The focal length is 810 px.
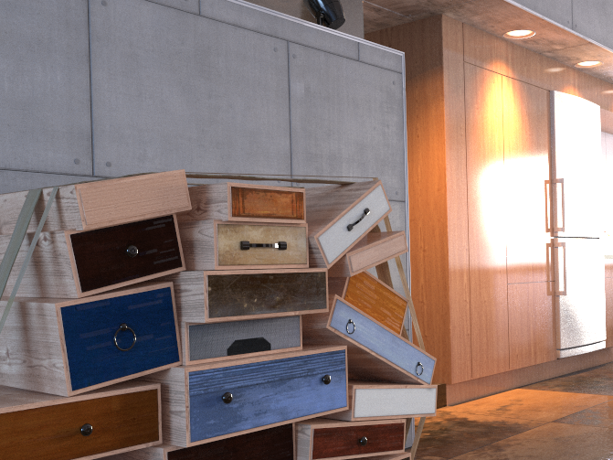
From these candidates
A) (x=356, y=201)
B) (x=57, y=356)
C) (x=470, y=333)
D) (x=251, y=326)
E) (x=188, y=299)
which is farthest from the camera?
(x=470, y=333)

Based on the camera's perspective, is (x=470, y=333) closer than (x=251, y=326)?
No

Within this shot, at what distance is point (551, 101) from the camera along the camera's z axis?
264 inches

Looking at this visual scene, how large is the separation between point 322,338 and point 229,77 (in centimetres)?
126

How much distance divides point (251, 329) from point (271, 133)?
1316 millimetres

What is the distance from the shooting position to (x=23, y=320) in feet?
7.52

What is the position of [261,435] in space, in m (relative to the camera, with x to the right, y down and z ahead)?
(-0.14, 0.66, 2.62)

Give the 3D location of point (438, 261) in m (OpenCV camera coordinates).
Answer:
(0.92, 0.21, 5.56)

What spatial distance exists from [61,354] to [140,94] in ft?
4.37

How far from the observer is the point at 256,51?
3653 millimetres

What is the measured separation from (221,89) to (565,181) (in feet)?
13.6

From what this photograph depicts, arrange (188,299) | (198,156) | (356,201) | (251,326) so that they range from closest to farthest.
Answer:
(188,299)
(251,326)
(356,201)
(198,156)

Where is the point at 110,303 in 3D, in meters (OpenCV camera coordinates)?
(-0.53, 0.20, 2.27)

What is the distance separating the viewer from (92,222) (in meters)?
2.22

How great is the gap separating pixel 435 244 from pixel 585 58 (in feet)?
7.98

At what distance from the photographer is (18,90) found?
9.42ft

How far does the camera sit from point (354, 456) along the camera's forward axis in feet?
9.38

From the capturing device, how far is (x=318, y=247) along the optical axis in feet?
8.97

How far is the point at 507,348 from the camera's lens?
603cm

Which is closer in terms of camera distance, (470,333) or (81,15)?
(81,15)

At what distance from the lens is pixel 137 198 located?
2.32 metres

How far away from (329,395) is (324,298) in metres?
0.35

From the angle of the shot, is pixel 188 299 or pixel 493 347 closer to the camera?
pixel 188 299
